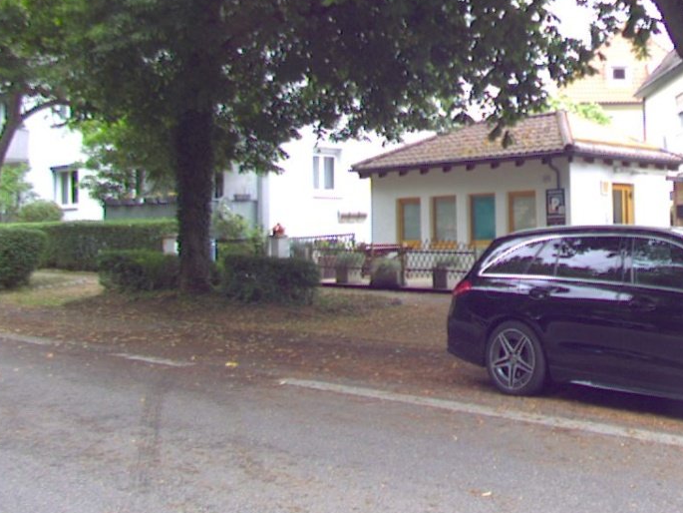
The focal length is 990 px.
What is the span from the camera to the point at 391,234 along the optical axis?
24.4 m

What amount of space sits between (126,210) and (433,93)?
14.9 m

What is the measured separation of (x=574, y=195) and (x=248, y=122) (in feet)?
22.4

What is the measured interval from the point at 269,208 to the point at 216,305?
11.6m

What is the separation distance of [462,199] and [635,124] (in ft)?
90.6

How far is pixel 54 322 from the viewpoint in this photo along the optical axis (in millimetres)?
16417

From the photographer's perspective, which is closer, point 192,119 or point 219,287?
point 192,119

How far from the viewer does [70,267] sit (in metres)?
29.8

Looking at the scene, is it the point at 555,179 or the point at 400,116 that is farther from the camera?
the point at 555,179

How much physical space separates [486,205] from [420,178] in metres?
2.01

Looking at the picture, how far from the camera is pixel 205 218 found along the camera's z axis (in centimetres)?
1746

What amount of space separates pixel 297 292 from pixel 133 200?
46.1 ft

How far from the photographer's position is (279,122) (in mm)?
19297

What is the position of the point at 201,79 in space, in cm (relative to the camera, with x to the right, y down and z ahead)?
(-205, -260, 1543)

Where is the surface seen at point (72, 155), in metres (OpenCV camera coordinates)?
(-8.89, -3.38, 35.55)

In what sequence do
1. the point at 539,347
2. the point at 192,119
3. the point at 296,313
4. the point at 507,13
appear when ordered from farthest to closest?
the point at 192,119 > the point at 296,313 > the point at 507,13 > the point at 539,347

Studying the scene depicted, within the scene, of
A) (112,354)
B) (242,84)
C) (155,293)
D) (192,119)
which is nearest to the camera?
(112,354)

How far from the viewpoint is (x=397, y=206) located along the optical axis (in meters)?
24.4

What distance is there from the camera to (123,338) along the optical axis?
13610 millimetres

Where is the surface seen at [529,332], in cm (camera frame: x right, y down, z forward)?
(157, 62, 816)

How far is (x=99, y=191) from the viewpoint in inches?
1196

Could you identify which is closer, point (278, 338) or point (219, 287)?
point (278, 338)

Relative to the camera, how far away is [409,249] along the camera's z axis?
24.1 metres
